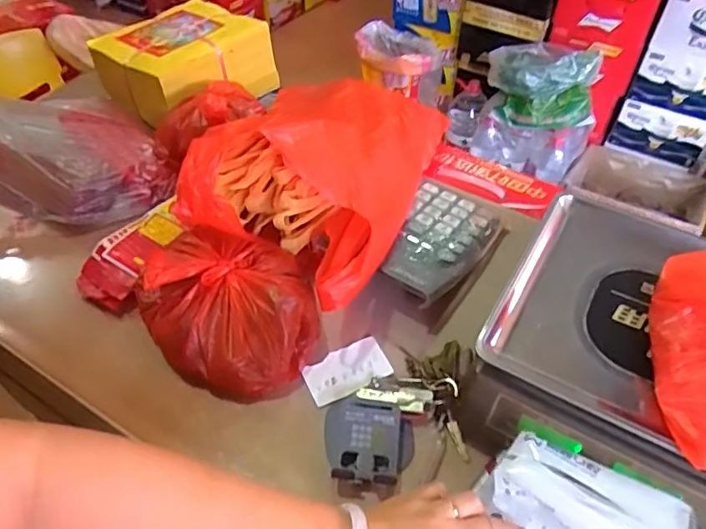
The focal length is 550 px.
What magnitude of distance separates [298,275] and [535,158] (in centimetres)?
139.2

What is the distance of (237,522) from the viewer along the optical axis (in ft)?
1.065

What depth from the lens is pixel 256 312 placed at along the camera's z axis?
0.552 metres

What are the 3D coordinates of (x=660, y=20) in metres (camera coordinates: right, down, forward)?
(0.842, -0.668, 1.512)

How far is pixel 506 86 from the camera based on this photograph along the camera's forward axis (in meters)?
1.649

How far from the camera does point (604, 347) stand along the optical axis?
48.8 cm

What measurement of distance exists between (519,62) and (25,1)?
5.451ft

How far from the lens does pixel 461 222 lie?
0.689 m

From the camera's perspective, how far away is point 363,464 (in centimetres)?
50.0

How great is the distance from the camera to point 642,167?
1.751 metres

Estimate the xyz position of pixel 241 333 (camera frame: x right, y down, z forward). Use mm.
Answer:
(-110, 68, 545)

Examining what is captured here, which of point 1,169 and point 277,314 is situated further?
point 1,169

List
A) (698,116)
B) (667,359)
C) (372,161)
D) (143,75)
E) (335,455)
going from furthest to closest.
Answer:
1. (698,116)
2. (143,75)
3. (372,161)
4. (335,455)
5. (667,359)

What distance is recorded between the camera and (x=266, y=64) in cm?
86.0

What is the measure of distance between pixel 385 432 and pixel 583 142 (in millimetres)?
1498

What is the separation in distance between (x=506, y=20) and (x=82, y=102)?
133.2 cm

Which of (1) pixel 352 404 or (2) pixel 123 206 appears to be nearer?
(1) pixel 352 404

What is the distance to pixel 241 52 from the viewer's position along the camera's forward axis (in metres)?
0.828

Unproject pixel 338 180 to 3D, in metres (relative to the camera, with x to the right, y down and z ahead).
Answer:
(-0.016, -0.092, 0.609)

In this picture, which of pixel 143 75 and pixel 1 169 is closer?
pixel 1 169

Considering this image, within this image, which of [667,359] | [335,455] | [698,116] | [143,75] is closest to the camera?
[667,359]

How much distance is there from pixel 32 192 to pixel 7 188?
33 millimetres

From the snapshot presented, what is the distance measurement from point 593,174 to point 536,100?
34.8 cm
